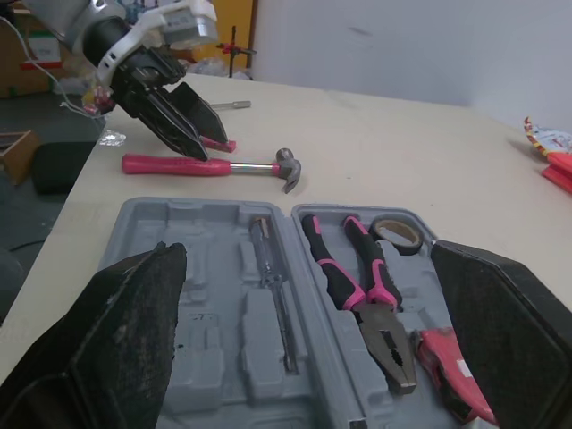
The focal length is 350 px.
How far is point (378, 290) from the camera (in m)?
0.224
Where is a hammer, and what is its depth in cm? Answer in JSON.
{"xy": [287, 167], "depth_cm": 37.3}
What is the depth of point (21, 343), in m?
0.177
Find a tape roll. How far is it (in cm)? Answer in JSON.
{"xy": [384, 228], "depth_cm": 31.3}
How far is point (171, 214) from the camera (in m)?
0.267
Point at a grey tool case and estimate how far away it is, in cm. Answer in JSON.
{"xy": [231, 382], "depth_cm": 16.7}
